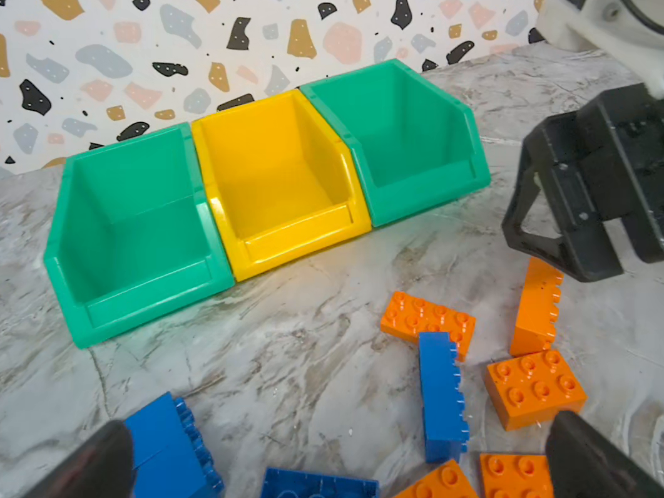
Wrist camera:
**Which answer, left or right, is the mistaken side of the gripper where the orange lego @ (531, 383) sits in the camera view?**
Left.

**Which of the image's two halves, left or right, should you print if you want the orange lego @ (531, 383) in the print?**
Right.

**From the camera's view, to sweep the blue brick @ (177, 485) away from the gripper, do you sweep to the right?**
No.

